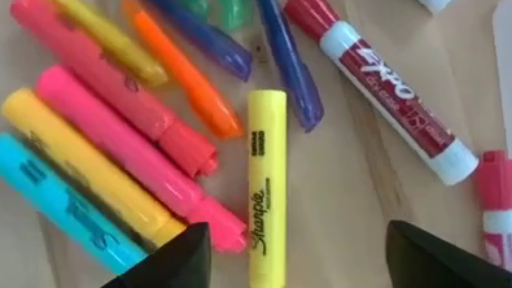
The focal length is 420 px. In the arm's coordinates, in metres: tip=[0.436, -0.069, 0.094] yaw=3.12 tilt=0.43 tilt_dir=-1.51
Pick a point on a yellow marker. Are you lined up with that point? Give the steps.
Yellow marker: at (266, 217)
Going straight down, the gripper lands at: (295, 224)
Offset right in the picture: about -0.013 m
Offset up in the picture: about 0.004 m
Picture right, in the arm's axes = (cos(yaw), sin(yaw)) = (cos(3.12), sin(3.12)) = (-1.000, 0.022)
Picture up, in the arm's axes = (-sin(yaw), cos(yaw)) = (-0.022, -1.000)
Move = offset right * picture right + offset up * picture up = -0.013 * (-1.000, 0.022) + 0.004 * (-0.022, -1.000) = (0.013, -0.004) m
Goal = tip + move = (0.436, -0.069) + (0.013, -0.004) = (0.449, -0.073) m
Distance to move = sqrt(0.013^2 + (-0.004)^2) = 0.014 m
Lined up (within 0.02 m)? 0.014 < 0.02, so yes
